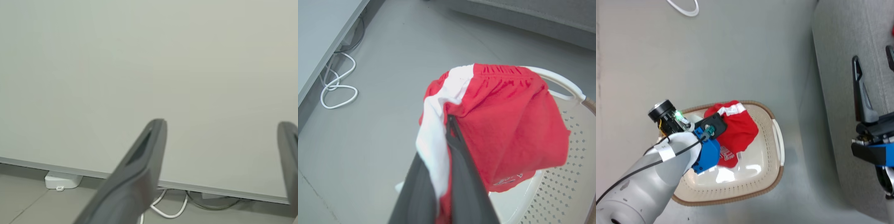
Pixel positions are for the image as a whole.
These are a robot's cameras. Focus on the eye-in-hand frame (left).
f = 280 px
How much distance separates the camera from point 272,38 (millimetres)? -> 535
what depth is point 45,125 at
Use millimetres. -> 846
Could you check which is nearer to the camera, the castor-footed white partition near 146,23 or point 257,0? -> point 257,0
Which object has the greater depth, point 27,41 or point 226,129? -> point 27,41
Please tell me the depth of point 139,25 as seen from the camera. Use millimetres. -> 637
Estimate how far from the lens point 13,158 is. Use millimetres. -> 943
